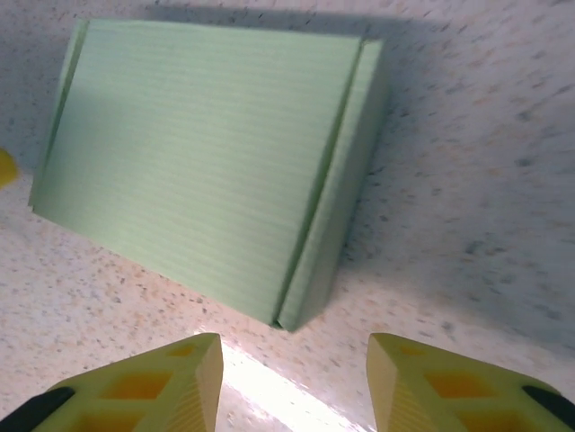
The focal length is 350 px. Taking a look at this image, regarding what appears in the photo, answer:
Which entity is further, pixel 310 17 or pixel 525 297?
pixel 310 17

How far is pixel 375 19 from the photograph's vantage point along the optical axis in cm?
15.5

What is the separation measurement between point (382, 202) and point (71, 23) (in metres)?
0.25

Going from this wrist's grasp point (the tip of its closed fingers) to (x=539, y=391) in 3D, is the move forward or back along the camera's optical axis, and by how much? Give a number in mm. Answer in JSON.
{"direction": "back", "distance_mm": 31}

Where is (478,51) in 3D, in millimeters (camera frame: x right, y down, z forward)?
(75, -66, 138)

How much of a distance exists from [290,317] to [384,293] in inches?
1.90

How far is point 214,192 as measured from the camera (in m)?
0.13

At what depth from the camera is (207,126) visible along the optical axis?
5.36 inches

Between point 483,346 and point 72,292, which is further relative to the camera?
point 72,292

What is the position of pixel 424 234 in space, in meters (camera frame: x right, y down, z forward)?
(0.054, 0.006, 0.141)

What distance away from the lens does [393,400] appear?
72 millimetres

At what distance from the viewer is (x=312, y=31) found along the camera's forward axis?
0.17m

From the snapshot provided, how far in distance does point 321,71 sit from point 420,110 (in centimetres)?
5.0

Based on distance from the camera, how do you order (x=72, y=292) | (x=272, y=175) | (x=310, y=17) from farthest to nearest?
(x=72, y=292) > (x=310, y=17) > (x=272, y=175)

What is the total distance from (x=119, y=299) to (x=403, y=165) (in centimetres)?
17.2

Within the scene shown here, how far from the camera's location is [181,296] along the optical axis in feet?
0.61

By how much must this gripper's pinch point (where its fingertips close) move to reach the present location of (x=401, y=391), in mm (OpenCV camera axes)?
(20, -1, -26)

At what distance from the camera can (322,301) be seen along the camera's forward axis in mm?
146

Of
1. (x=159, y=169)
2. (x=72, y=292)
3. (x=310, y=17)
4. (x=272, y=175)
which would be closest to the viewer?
(x=272, y=175)

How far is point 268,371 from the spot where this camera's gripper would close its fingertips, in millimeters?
80

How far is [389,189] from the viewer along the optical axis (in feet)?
0.48

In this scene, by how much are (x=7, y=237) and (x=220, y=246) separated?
217 mm

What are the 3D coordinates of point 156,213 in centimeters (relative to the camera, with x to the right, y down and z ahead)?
(-5.3, -0.2, 14.2)

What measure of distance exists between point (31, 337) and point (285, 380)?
0.608ft

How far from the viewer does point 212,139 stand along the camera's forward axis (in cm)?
13.5

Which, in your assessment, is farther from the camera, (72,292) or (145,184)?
(72,292)

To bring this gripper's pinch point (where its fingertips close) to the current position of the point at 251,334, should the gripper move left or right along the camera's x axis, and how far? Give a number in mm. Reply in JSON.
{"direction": "left", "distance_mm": 19}
